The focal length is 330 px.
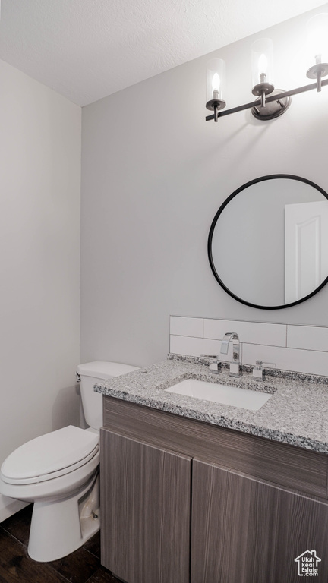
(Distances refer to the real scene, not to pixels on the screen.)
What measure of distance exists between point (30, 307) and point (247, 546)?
1536mm

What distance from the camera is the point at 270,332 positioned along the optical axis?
1.50 metres

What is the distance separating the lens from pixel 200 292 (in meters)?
1.73

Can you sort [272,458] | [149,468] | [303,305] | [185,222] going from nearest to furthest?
1. [272,458]
2. [149,468]
3. [303,305]
4. [185,222]

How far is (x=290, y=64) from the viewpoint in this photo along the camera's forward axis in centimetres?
146

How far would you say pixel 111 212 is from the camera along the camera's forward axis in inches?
81.5

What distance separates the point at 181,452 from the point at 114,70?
76.3 inches

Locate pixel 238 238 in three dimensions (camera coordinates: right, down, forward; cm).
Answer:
(36, -25, 160)

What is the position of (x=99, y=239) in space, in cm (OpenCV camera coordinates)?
(-41, -33, 213)

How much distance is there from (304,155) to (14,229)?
1497mm

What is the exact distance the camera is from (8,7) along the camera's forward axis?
1.41m

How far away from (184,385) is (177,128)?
4.38 feet

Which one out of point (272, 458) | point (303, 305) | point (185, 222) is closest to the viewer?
point (272, 458)

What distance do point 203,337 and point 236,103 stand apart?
115 cm

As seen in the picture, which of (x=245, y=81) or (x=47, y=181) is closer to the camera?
(x=245, y=81)

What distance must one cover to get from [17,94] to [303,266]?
1754mm

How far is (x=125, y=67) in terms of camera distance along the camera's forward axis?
1.81 meters

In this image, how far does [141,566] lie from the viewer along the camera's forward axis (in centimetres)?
126

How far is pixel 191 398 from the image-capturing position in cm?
121

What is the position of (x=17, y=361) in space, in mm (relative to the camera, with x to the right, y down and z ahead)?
(-816, 392, 1857)

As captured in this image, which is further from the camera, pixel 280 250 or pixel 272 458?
pixel 280 250

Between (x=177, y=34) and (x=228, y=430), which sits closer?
(x=228, y=430)

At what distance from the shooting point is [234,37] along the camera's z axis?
1.57 meters
